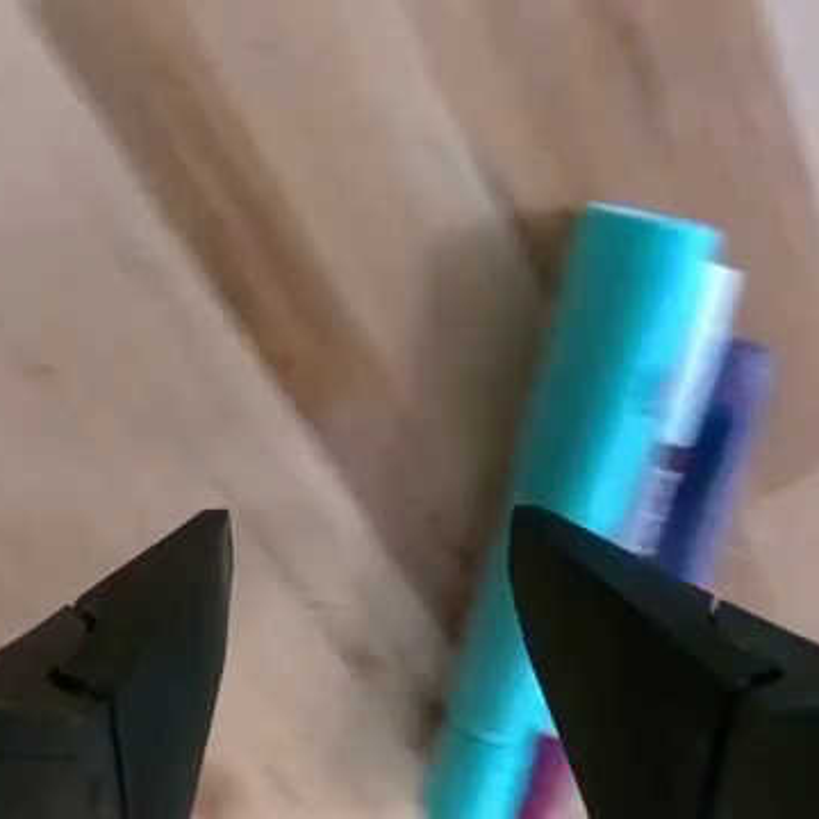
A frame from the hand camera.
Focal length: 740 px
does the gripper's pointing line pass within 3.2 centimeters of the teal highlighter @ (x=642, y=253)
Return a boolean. False
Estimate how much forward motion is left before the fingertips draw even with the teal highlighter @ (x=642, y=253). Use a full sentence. In the pointing direction, the distance still to close between the jaws and the teal highlighter @ (x=642, y=253) is 0.009 meters.
